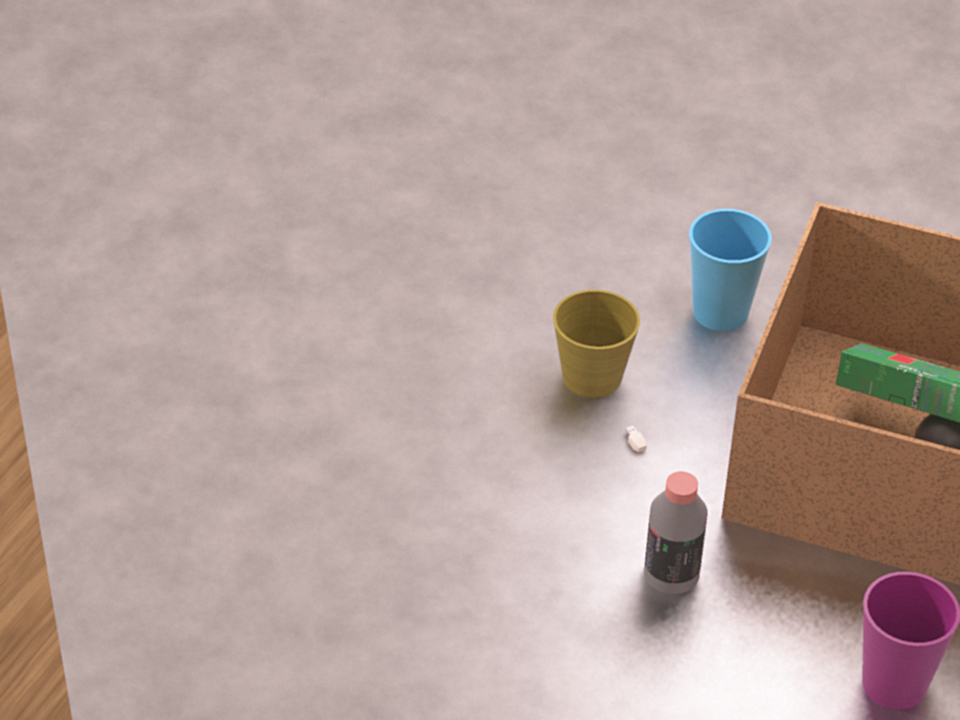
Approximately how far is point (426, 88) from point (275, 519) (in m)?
0.706

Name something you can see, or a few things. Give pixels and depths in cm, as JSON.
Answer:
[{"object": "bottle", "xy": [676, 535], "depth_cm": 215.3}, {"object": "plug", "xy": [636, 439], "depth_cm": 234.3}]

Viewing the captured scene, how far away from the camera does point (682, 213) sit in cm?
261.2

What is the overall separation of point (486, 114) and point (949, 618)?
0.933 m

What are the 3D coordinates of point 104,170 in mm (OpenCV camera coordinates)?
(-428, -216, 2647)

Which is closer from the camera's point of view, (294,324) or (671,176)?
(294,324)

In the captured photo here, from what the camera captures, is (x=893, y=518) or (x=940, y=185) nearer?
(x=893, y=518)

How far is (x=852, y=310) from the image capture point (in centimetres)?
244.0

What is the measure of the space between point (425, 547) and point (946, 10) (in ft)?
3.623

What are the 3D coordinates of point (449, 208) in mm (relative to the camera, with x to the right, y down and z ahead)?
(-34, -170, 2611)

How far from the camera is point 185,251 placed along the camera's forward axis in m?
2.550

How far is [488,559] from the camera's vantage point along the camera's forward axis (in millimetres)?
2237

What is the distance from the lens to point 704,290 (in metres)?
2.438

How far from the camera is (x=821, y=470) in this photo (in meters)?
2.189

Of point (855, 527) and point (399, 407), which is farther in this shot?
point (399, 407)

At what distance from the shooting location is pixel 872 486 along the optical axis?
2.180 m

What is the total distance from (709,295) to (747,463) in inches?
10.89

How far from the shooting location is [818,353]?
244.8cm
